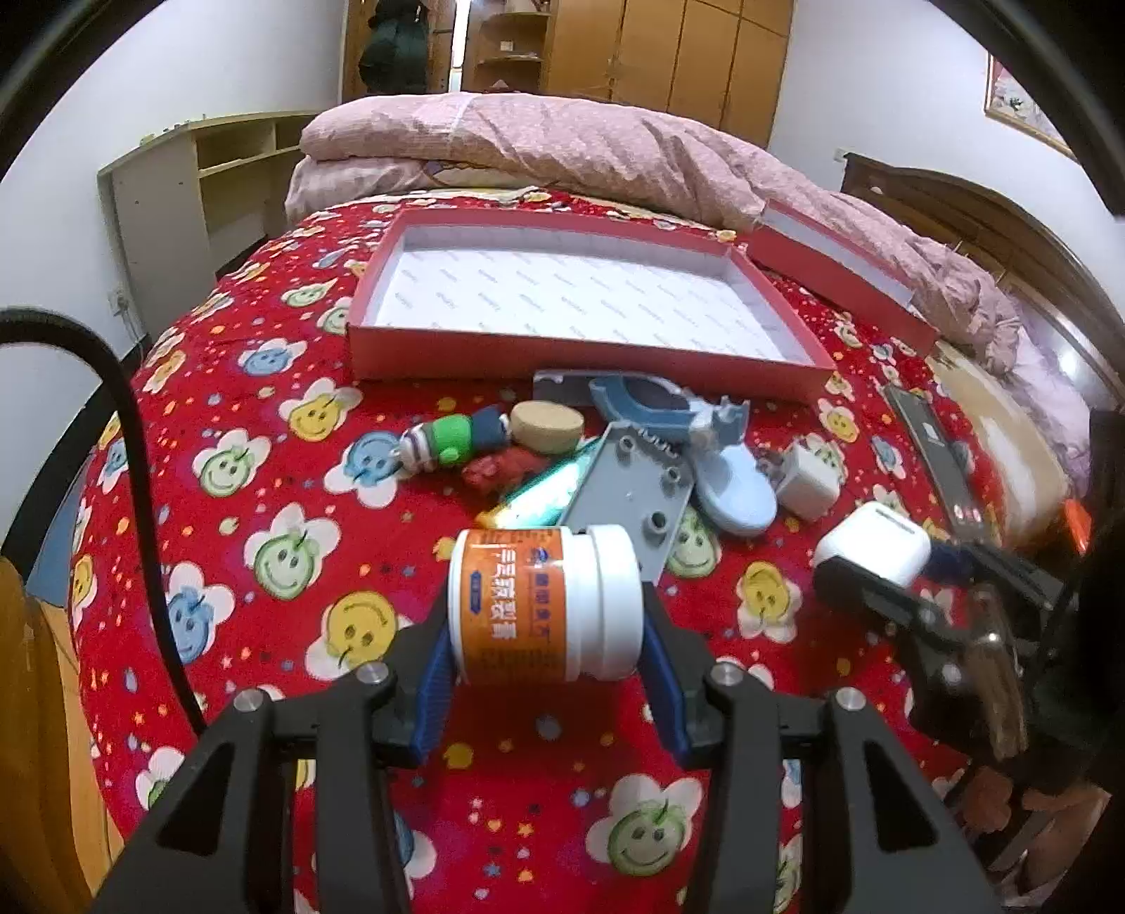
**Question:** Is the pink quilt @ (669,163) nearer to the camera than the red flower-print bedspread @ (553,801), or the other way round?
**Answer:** The red flower-print bedspread

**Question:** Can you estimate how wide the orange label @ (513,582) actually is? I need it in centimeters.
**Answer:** 2.3 centimeters

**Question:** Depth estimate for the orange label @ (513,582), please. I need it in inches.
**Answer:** 3.6 inches

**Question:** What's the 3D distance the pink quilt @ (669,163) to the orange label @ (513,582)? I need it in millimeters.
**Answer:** 848 millimeters

